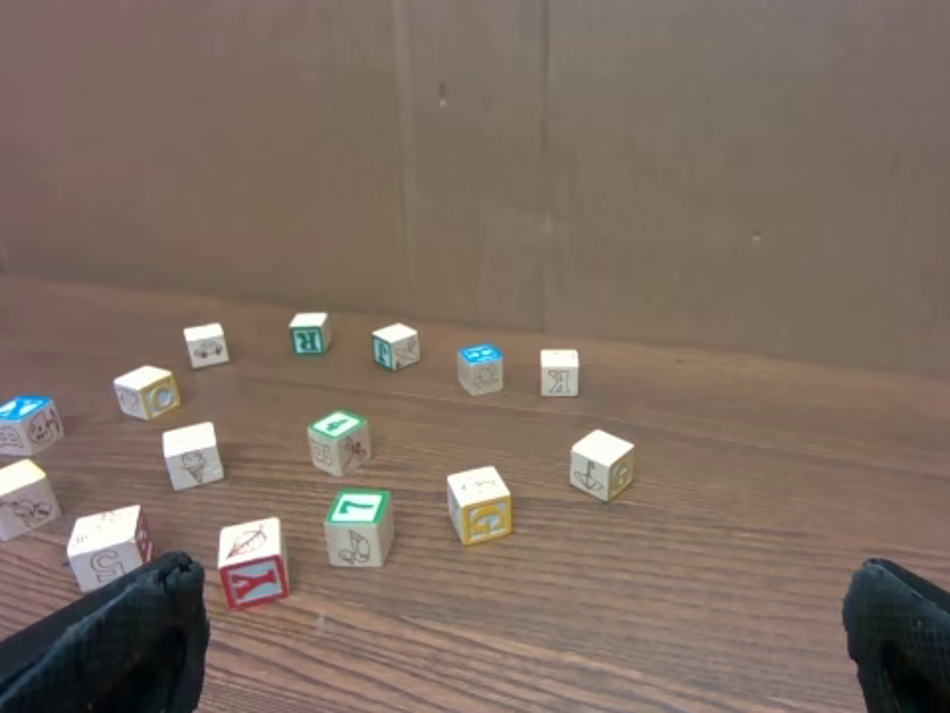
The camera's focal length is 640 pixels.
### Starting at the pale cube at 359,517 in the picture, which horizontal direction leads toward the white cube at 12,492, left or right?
left

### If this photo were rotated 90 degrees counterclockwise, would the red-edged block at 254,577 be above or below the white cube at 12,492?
above

